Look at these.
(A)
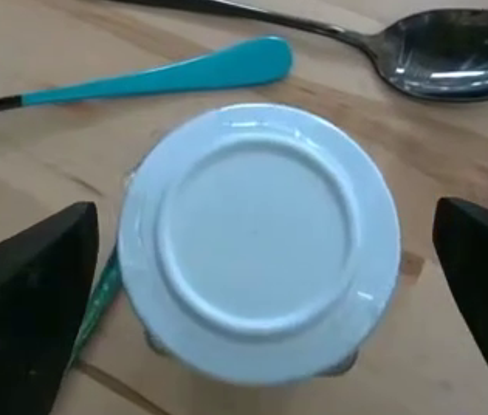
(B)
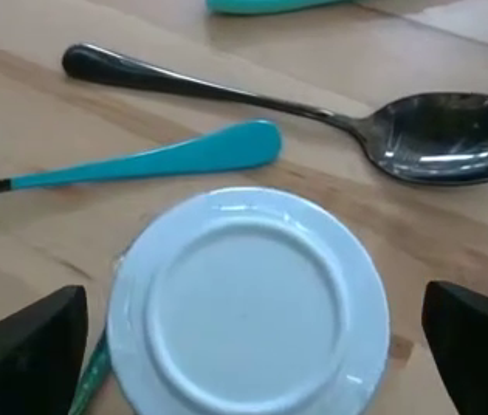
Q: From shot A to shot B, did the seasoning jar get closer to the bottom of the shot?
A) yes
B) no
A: A) yes
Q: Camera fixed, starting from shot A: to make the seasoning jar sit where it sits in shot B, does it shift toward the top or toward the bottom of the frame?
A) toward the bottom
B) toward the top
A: A) toward the bottom
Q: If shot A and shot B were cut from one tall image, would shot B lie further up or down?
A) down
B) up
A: B) up
